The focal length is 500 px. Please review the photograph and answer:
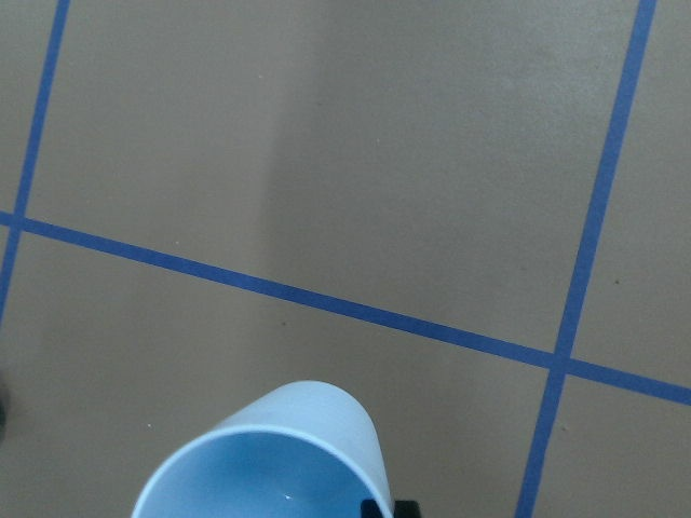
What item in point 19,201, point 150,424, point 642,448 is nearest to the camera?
point 642,448

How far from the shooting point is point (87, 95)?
1.277ft

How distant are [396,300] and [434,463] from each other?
0.364 ft

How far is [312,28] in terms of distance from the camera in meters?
0.359

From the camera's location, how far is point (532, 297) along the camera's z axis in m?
0.324

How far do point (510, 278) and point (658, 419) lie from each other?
0.405ft

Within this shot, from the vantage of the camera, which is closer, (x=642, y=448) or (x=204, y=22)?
(x=642, y=448)

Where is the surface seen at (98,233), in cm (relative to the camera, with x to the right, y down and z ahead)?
(-19.0, -1.8, 38.2)

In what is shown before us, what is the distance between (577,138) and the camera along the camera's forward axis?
32.4 centimetres

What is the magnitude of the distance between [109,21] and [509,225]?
1.118ft

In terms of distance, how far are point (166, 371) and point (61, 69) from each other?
254 millimetres

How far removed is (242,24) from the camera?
14.50 inches

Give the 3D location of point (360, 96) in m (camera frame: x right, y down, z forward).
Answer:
(0.010, -0.114, 0.351)

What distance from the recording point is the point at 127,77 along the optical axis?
0.383 meters

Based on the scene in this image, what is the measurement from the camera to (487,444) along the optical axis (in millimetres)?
326

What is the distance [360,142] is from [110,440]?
0.289 meters

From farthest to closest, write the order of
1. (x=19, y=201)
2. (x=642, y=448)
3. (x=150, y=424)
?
(x=19, y=201)
(x=150, y=424)
(x=642, y=448)

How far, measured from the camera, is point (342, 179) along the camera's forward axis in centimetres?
35.1

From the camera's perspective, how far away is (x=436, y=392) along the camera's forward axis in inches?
13.11

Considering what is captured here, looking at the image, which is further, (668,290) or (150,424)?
(150,424)

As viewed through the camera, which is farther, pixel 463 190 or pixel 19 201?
pixel 19 201

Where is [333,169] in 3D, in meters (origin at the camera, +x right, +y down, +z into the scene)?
(-0.009, -0.062, 0.353)

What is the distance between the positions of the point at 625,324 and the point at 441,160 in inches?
6.21
